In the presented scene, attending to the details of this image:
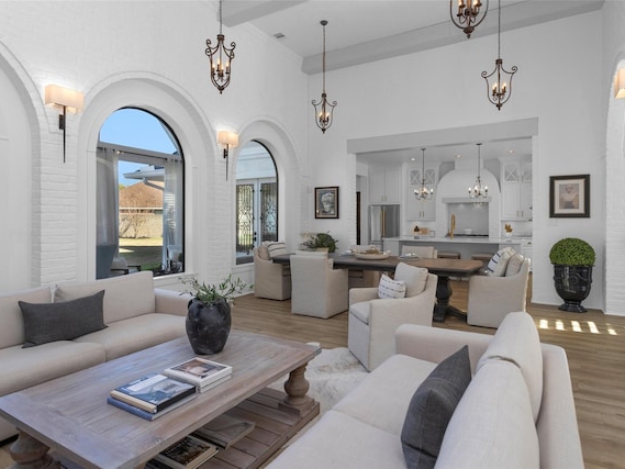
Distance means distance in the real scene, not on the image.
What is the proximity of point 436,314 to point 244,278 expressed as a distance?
3.21 m

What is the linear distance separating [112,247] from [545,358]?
4.70 meters

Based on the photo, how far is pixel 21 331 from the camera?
2.74 meters

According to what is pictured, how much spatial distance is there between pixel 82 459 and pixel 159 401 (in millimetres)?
363

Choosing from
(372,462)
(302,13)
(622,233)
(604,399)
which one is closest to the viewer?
(372,462)

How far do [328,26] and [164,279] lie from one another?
15.1 feet

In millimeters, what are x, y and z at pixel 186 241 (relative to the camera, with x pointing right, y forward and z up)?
(-1801, 5733, -94)

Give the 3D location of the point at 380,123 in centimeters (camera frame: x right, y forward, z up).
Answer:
(121, 702, 196)

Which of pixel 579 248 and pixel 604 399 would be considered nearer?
pixel 604 399

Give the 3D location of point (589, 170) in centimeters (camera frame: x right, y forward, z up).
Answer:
(380, 536, 87)

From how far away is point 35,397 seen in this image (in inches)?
72.9

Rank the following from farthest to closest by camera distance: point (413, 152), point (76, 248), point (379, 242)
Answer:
point (379, 242) > point (413, 152) > point (76, 248)

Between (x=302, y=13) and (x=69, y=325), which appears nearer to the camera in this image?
(x=69, y=325)

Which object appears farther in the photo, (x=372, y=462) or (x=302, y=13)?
(x=302, y=13)

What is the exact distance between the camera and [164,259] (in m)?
5.61

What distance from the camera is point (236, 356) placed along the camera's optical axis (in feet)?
7.79

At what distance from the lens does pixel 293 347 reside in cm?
253

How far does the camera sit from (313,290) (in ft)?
16.1

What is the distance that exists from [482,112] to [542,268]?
2.52 metres

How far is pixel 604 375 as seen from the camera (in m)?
3.05

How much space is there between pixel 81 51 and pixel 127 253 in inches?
91.9

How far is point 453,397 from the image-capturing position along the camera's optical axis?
1233mm

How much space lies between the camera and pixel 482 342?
2080 mm
